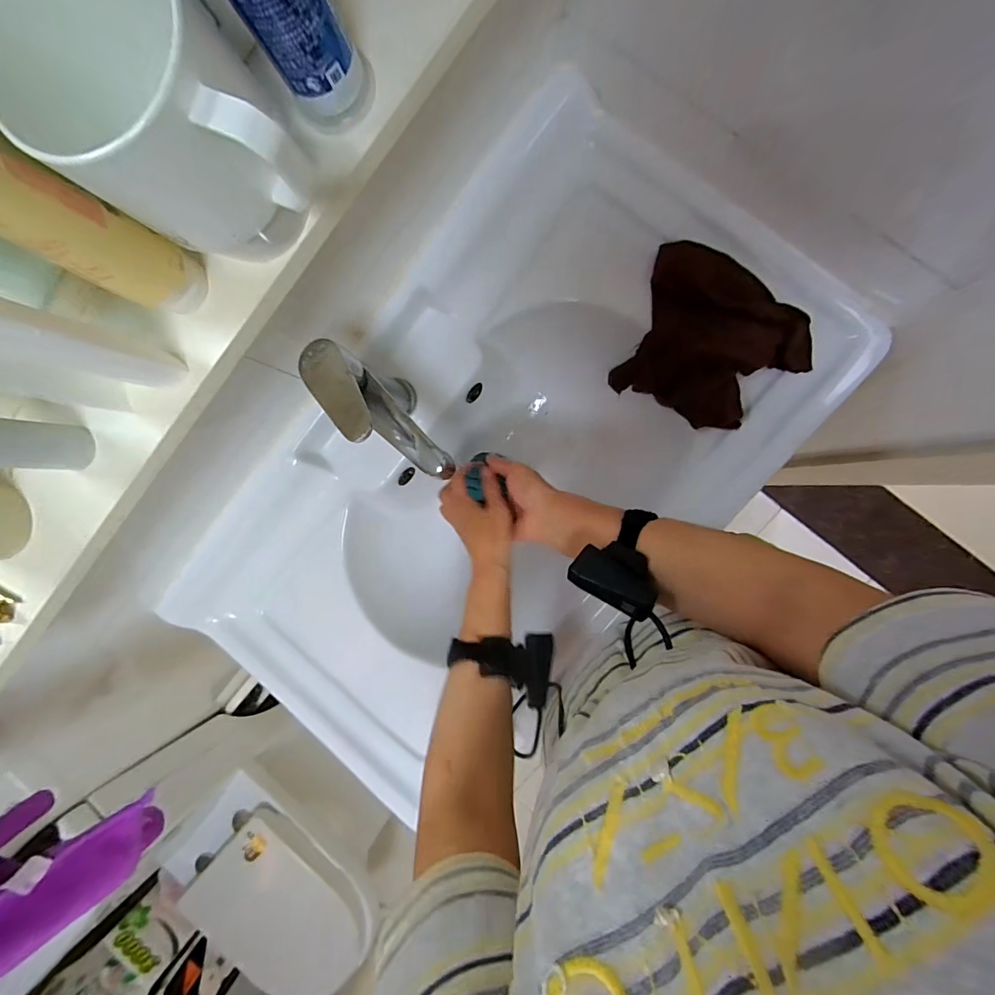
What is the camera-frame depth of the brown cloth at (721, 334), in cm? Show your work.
Edges: (651, 293), (811, 369)
Real span across the view ~ 21.3 cm
Apparent span = sqrt((811 - 651)**2 + (369 - 293)**2) = 177 px
Focal length ~ 440 px
Distance = focal length * real span / apparent span = 440 * 21.3 / 177 = 52.9 cm
